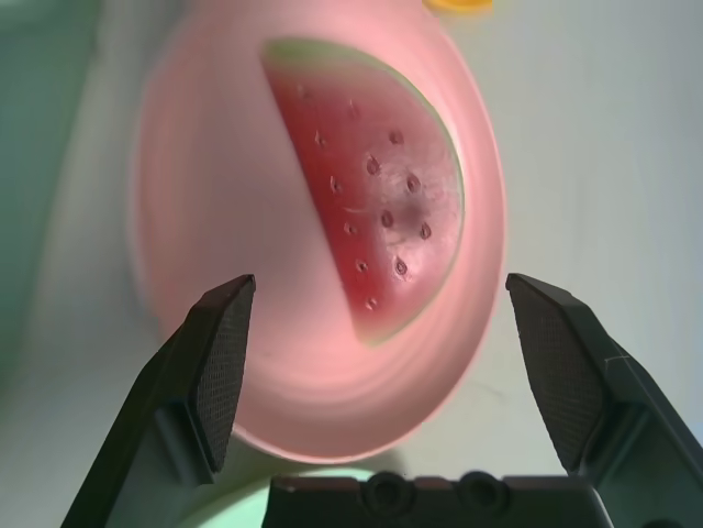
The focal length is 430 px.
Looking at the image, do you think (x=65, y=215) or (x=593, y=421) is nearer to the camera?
(x=593, y=421)

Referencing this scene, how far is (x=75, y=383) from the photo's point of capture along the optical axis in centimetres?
12.6

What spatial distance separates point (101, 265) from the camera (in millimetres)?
130

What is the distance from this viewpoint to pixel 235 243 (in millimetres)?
153

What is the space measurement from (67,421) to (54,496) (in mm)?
21

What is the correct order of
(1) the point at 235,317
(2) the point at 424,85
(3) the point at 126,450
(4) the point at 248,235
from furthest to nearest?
1. (2) the point at 424,85
2. (4) the point at 248,235
3. (1) the point at 235,317
4. (3) the point at 126,450

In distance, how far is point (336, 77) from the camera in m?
0.174

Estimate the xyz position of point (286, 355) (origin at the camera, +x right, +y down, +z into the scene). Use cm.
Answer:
(-2.2, 3.5, 16.2)

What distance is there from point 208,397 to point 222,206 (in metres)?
0.081

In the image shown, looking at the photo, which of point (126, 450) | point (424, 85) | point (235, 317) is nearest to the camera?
point (126, 450)

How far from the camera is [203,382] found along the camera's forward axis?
3.33 inches

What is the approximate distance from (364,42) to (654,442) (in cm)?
17.5

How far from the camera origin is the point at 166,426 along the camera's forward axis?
78 mm

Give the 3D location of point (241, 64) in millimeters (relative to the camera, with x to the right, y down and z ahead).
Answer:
(-38, -72, 156)

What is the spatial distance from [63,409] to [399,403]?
125 millimetres

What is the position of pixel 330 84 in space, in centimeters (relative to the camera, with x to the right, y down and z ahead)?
(-0.6, -7.2, 17.3)

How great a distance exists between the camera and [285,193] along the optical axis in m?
0.166

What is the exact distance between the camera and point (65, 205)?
12.3 centimetres

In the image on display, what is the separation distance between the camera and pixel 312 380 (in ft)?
0.554

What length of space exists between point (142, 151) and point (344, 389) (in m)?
0.115

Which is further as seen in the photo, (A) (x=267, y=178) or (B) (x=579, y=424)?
(A) (x=267, y=178)

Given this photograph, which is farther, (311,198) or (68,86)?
(311,198)

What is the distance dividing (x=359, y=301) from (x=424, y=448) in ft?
0.287
